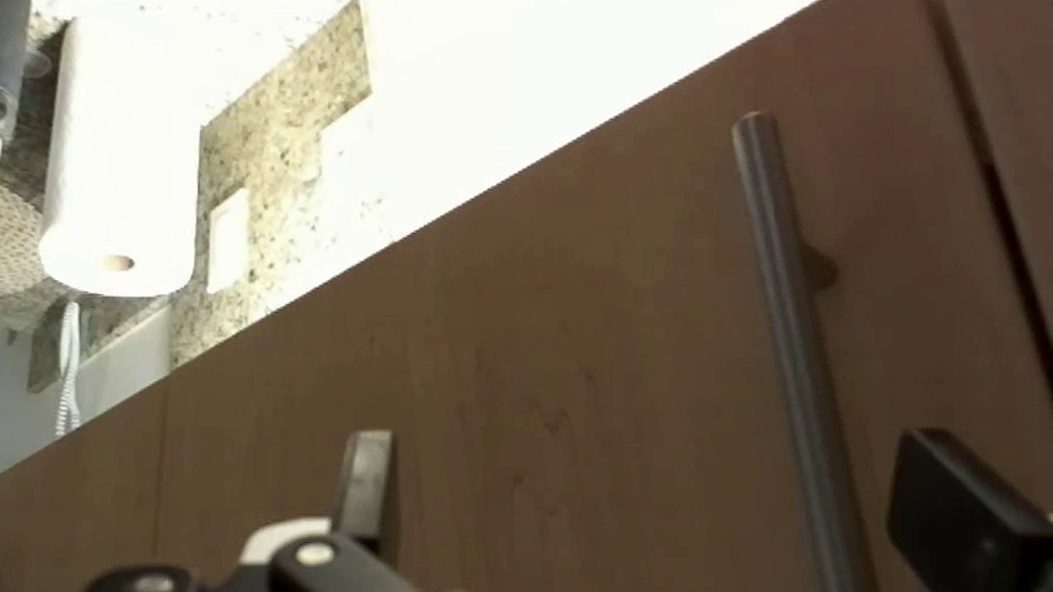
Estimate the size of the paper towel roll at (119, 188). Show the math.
Real span ~ 32.5 cm
Edges: (114, 296), (129, 12)
Span in the image = sqrt((129 - 114)**2 + (296 - 12)**2) = 284 px
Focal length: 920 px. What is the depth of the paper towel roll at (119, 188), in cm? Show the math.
Distance = focal length * real span / span in the image = 920 * 32.5 / 284 = 105.3 cm
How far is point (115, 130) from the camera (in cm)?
99.6
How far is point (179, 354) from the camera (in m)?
1.165
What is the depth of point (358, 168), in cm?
95.7
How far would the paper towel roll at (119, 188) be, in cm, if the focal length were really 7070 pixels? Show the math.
Distance = focal length * real span / span in the image = 7070 * 32.5 / 284 = 809.1 cm
